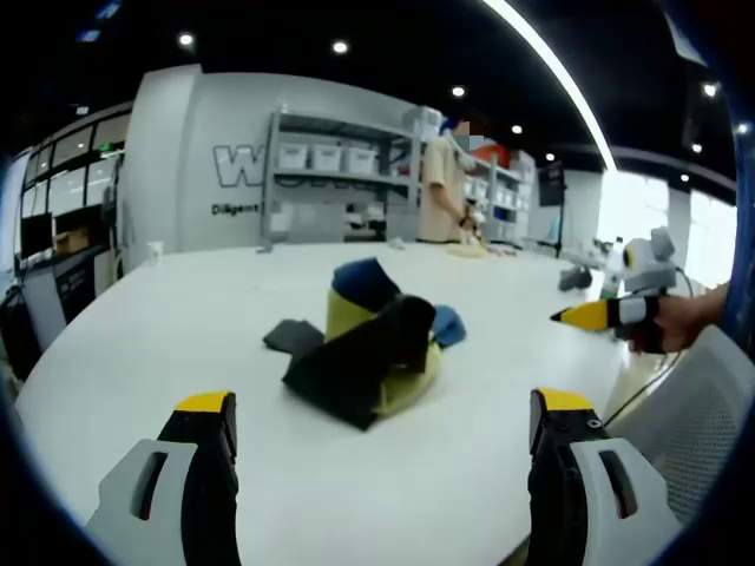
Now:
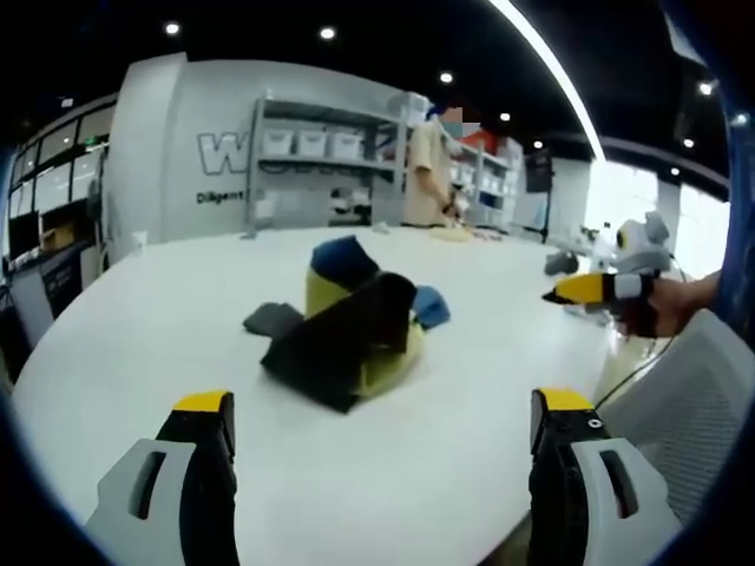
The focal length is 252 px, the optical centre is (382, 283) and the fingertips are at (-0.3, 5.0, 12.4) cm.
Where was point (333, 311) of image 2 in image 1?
[355, 333]
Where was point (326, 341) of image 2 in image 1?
[348, 361]
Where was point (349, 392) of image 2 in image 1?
[369, 409]
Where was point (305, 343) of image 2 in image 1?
[325, 361]
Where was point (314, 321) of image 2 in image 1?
[336, 342]
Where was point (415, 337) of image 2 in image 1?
[433, 357]
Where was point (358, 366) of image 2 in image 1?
[378, 384]
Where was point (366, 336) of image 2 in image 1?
[386, 357]
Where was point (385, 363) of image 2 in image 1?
[403, 383]
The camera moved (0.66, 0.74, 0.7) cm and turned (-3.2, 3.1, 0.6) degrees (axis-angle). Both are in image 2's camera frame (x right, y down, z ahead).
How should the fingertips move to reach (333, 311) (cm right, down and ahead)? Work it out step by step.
Match in image 1: (355, 333)
Lens distortion: small
Corrected for the turn = (355, 333) rotated by (3.2, -3.1, -0.6) degrees = (342, 319)
Shift in x = 342 − 333 = 9 px, too small to triangulate
Estimated depth ≈ 20.5 cm
Right of the camera ≈ -4.1 cm
Down from the camera ≈ 2.4 cm
Offset = (right, down, depth) − fingertips = (-4.1, 2.4, 20.5) − (-0.3, 5.0, 12.4) = (-3.8, -2.6, 8.1) cm
Would closing now pinch that exact spot? no
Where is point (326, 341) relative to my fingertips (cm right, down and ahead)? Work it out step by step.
Match in image 1: (348, 361)
Lens distortion: small
Corrected for the turn = (348, 361) rotated by (3.2, -3.1, -0.6) degrees = (335, 347)
Shift in x = 335 − 326 = 9 px, too small to triangulate
Estimated depth ≈ 21.0 cm
Right of the camera ≈ -4.9 cm
Down from the camera ≈ 5.1 cm
Offset = (right, down, depth) − fingertips = (-4.9, 5.1, 21.0) − (-0.3, 5.0, 12.4) = (-4.6, 0.1, 8.6) cm
Would closing now pinch that exact spot? no
